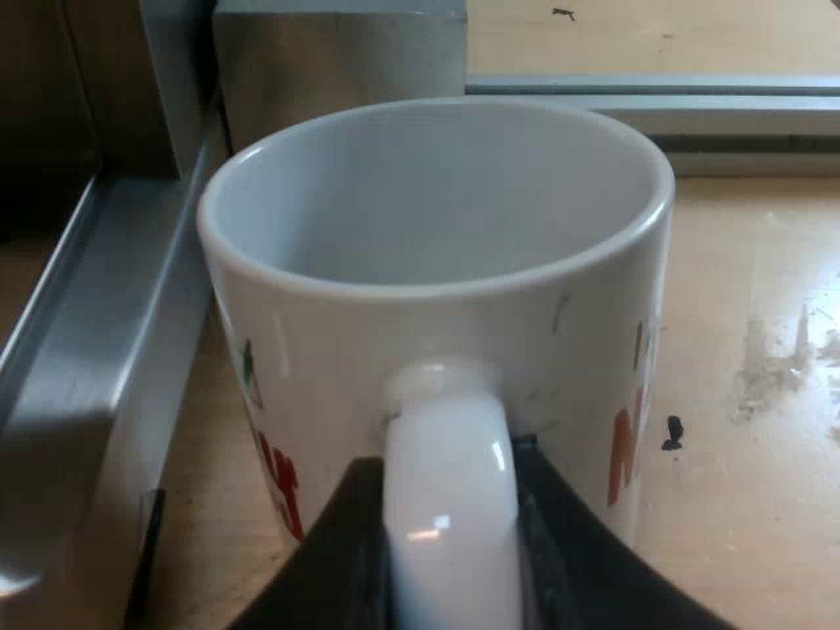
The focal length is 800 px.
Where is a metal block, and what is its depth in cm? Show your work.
Location: (341, 53)
Opposite edges: (219, 76), (465, 76)
Span in the image = 465 - 219 = 246 px
Real span ≈ 7.7 cm
Distance from the camera = focal length * real span / span in the image = 800 * 7.7 / 246 = 25.0 cm
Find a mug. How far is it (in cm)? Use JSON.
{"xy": [433, 263], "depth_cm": 19.1}
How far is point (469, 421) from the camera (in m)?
0.10
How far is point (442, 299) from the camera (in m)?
0.11
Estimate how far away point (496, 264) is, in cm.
18.9
